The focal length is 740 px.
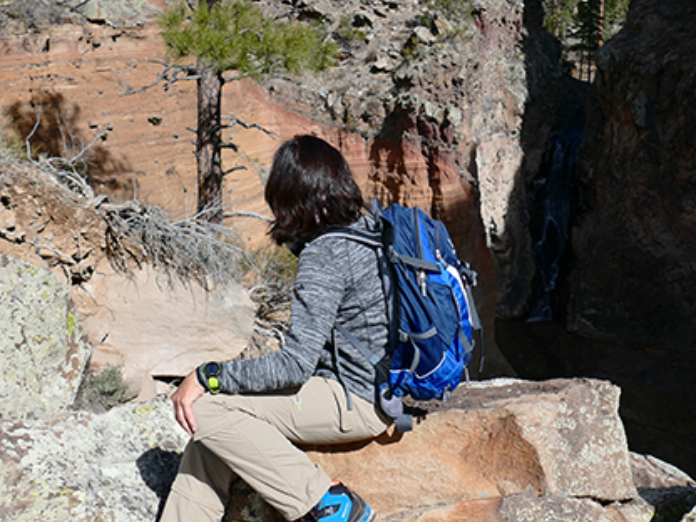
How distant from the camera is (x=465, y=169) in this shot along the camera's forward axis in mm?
14514

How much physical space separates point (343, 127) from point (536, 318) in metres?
9.75

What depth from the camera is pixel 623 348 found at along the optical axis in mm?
16623

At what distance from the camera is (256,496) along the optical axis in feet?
9.22

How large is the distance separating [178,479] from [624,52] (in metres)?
17.5

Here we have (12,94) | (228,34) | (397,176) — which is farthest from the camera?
(397,176)

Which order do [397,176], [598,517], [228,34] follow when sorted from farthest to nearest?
[397,176], [228,34], [598,517]

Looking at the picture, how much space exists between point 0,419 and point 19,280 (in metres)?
0.67

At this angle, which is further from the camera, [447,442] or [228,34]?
[228,34]

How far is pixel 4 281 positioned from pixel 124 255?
4.45ft

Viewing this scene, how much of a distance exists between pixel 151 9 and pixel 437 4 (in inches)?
309

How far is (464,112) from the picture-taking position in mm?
14494

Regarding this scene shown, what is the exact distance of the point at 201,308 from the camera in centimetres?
515

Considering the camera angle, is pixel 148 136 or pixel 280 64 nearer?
pixel 280 64

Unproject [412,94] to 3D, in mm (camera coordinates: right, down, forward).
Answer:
(1190, -2983, 13381)

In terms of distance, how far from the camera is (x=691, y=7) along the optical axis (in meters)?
16.9

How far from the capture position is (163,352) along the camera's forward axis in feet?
15.0

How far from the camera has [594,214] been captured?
62.0 ft

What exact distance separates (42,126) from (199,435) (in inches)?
253

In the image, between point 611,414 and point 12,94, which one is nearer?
point 611,414

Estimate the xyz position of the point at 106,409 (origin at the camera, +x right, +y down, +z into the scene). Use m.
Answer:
(-1.21, 0.76, 3.97)

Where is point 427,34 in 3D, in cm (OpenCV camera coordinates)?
(158, -441, 1451)

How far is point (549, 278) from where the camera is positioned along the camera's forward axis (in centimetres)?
2062
